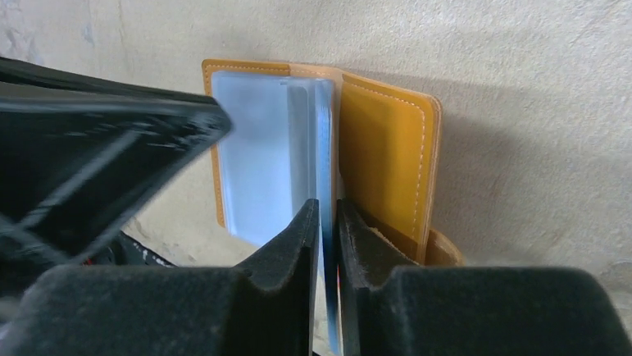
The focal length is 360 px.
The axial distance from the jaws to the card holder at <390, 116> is 0.5 inches.
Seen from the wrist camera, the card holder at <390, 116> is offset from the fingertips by 0.9 inches right.
